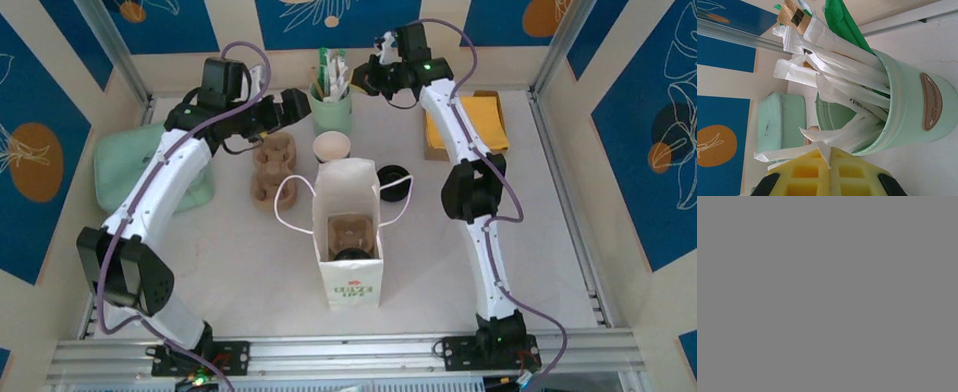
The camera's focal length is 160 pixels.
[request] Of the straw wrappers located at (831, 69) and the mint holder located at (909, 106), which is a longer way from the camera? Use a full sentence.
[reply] Depth comparison of the straw wrappers located at (831, 69) and the mint holder located at (909, 106): the farther is the mint holder.
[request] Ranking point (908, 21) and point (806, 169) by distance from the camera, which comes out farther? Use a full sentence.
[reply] Ranking point (908, 21) and point (806, 169) by depth, the farther comes out as point (908, 21).
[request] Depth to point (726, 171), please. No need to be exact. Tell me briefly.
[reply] Looking through the camera, point (726, 171) is about 25 in away.
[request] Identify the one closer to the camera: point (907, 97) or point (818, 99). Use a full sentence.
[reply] In the comparison between point (907, 97) and point (818, 99), the closer to the camera is point (907, 97).
